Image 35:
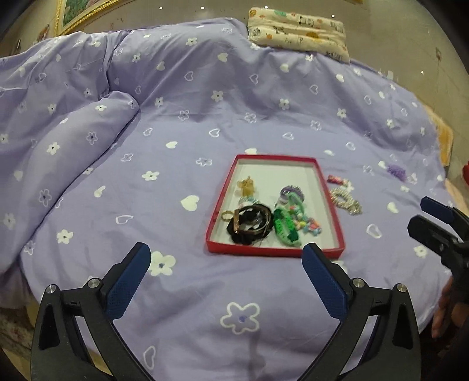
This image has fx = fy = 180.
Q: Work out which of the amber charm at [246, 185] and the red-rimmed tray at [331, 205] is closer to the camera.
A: The red-rimmed tray
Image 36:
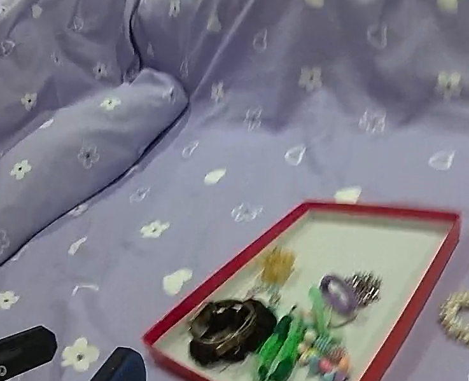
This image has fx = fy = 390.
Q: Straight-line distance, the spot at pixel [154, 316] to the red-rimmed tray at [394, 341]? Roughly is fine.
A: 0.26 metres
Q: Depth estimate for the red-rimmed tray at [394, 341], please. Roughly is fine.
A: 0.26 metres
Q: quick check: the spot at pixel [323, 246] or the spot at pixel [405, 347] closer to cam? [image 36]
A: The spot at pixel [405, 347]
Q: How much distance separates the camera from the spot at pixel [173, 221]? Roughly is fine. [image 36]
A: 0.59 metres
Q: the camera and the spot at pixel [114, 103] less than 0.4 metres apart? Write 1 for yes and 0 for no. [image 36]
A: 0
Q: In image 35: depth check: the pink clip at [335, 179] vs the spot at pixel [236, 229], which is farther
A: The pink clip at [335, 179]
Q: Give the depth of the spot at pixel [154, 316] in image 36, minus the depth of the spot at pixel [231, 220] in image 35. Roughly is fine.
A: 0.10 metres
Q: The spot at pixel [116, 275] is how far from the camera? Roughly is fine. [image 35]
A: 0.07 metres
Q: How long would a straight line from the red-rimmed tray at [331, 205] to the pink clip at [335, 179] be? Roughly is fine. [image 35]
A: 0.13 metres
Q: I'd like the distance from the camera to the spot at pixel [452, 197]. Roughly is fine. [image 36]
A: 0.43 metres
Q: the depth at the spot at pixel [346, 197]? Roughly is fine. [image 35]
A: 0.34 metres
